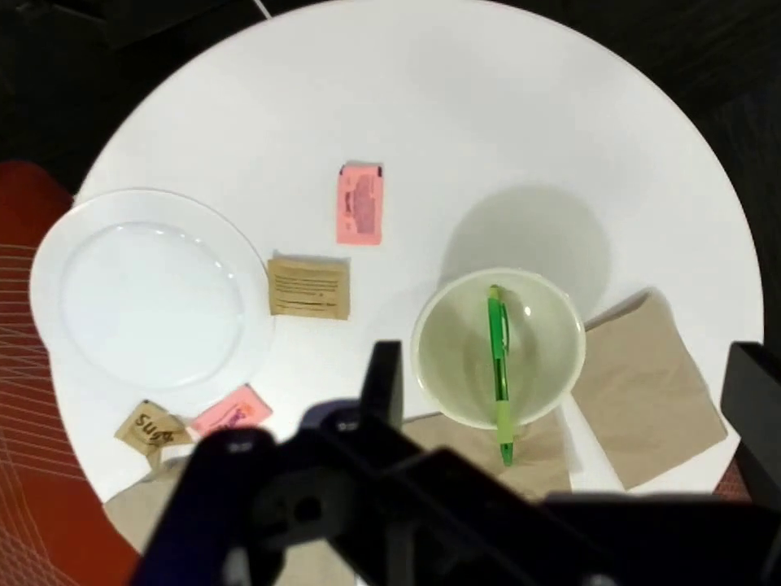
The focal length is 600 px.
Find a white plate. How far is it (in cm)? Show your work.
Location: (146, 279)
Endpoints: (33, 262), (272, 330)
Span in the image = sqrt((272 - 33)^2 + (330 - 262)^2) = 248 px
Physical span ≈ 18.7 cm
Distance = focal length * physical span / span in the image = 600 * 18.7 / 248 = 45.2 cm
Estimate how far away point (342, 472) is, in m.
0.106
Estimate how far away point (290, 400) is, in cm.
50.8
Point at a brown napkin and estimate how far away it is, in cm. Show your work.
Location: (642, 391)
Endpoints: (586, 418), (693, 363)
Span in the image = sqrt((693 - 586)^2 + (418 - 363)^2) = 120 px
Physical span ≈ 10.8 cm
Distance = focal length * physical span / span in the image = 600 * 10.8 / 120 = 54.0 cm
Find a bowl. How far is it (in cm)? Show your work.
Location: (450, 347)
Endpoints: (412, 359), (584, 336)
Span in the image = sqrt((584 - 412)^2 + (359 - 336)^2) = 174 px
Physical span ≈ 13.2 cm
Distance = focal length * physical span / span in the image = 600 * 13.2 / 174 = 45.5 cm
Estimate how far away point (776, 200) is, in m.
1.263
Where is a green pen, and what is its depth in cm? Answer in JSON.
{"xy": [497, 308], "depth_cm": 47.8}
